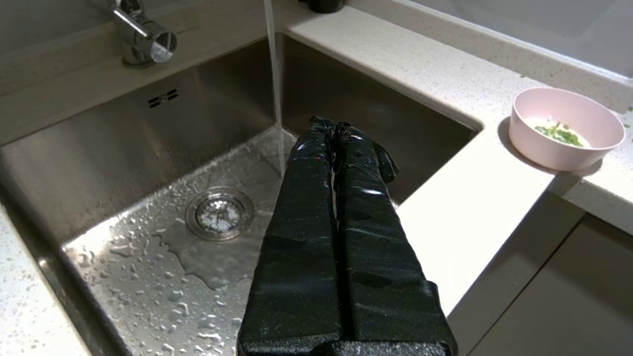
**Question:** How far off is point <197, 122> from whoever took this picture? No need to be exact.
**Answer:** approximately 68 centimeters

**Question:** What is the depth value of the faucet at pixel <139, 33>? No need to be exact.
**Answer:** approximately 51 centimeters

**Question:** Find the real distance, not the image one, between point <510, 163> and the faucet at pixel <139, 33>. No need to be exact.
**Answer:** approximately 49 centimeters

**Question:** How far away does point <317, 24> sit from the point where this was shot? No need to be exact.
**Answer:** approximately 72 centimeters

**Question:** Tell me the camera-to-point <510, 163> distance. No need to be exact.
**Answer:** approximately 49 centimeters

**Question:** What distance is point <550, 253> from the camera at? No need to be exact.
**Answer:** approximately 57 centimeters

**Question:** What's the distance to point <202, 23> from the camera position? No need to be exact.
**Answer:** approximately 69 centimeters

